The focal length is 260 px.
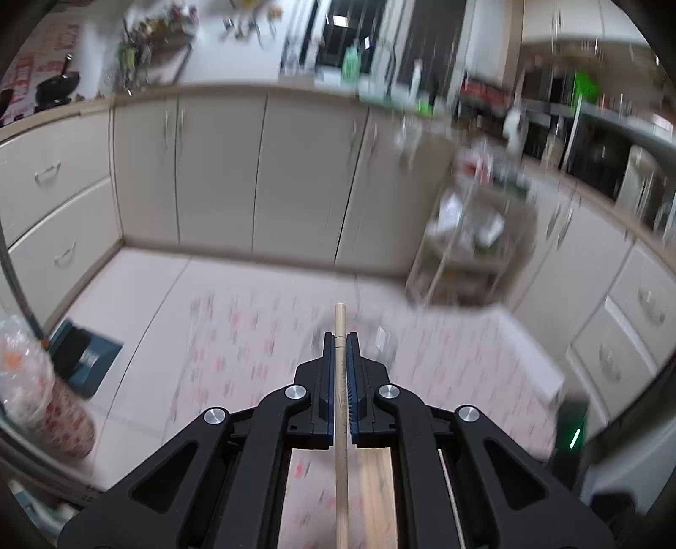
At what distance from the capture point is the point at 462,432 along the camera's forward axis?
0.189 ft

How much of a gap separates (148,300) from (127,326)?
15.9 centimetres

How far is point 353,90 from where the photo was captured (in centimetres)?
122.3

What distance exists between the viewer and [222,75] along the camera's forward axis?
3.474ft

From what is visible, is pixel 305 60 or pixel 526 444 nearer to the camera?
pixel 526 444

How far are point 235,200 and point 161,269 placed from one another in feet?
1.579

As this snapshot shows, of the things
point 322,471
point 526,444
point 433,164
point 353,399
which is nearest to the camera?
point 353,399

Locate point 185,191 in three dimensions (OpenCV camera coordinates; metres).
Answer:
(-0.649, -0.360, 0.945)

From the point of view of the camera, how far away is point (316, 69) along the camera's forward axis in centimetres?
119.6

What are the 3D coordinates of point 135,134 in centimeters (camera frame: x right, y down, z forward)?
(-86.7, -60.6, 74.8)

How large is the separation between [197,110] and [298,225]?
0.656 meters

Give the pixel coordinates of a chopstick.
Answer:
[340,422]

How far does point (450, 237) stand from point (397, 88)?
108.6cm

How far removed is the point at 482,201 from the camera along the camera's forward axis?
798mm

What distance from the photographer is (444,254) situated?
2.957 feet

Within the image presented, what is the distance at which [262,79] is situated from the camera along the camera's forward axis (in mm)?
1121

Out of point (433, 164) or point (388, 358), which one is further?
point (433, 164)

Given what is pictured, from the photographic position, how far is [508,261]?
891 millimetres
